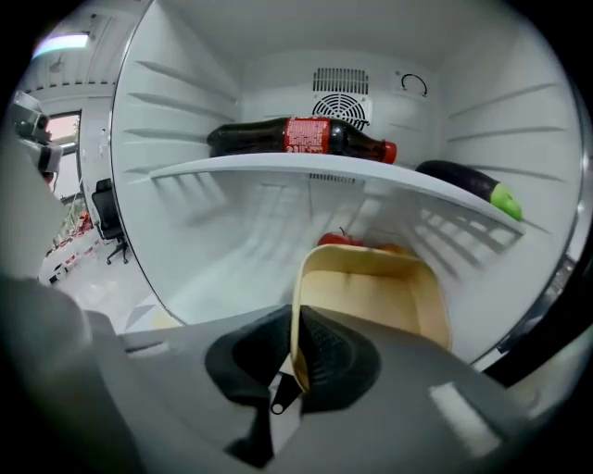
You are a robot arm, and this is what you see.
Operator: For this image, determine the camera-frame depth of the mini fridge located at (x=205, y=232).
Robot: About 198 mm from the camera.
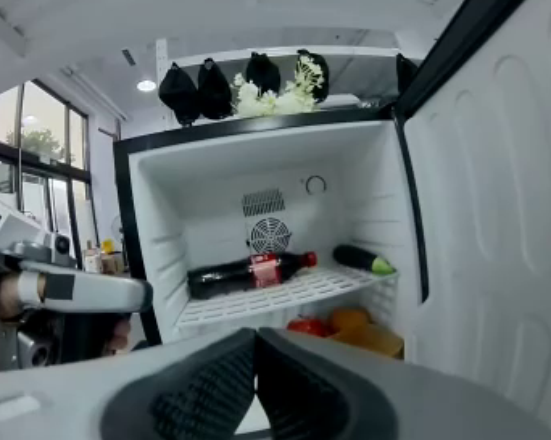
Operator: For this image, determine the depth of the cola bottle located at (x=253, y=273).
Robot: About 422 mm from the camera.
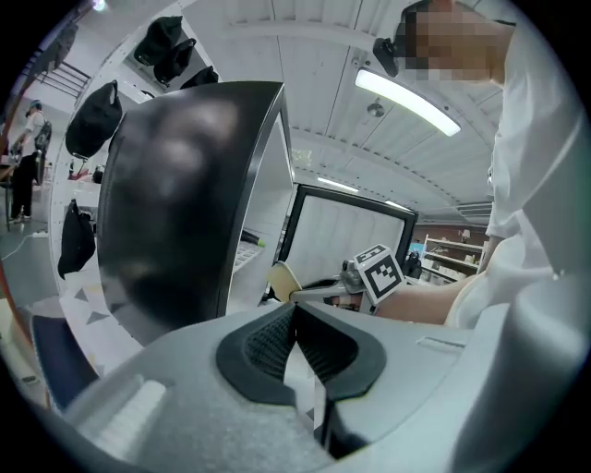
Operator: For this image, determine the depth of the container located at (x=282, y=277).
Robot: About 256 mm from the camera.
